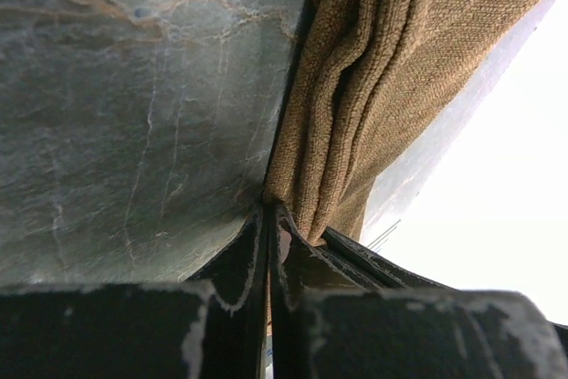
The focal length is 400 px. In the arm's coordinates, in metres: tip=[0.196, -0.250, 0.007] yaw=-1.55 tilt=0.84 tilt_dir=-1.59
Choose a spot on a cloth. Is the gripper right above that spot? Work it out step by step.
Cloth: at (418, 2)
Where the gripper would land: (262, 208)
Gap right in the picture ≈ 0.032 m
Gap up in the picture ≈ 0.079 m
Picture right, in the arm's axes = (cos(yaw), sin(yaw)) = (cos(-1.55), sin(-1.55)) = (0.021, -1.000)
Picture up, in the arm's axes = (-sin(yaw), cos(yaw)) = (1.000, 0.021)
Move = gap right × picture right + gap up × picture up = 0.032 × (0.021, -1.000) + 0.079 × (1.000, 0.021) = (0.080, -0.030) m
Goal = tip + move = (0.196, -0.250) + (0.080, -0.030) = (0.276, -0.280) m
Length of the move = √(0.080² + (-0.030)²) = 0.085 m
Lined up (within 0.02 m)? 0.085 ≥ 0.02, so no
